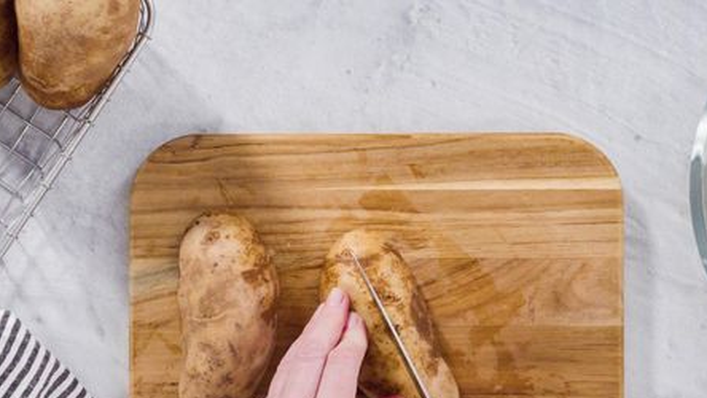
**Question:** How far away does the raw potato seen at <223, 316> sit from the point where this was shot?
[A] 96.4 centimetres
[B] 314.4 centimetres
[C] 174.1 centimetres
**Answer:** A

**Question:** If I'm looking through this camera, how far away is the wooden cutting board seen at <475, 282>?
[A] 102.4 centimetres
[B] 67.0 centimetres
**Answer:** A

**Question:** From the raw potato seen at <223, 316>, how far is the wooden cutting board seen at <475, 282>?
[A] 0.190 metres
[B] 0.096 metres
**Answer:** A

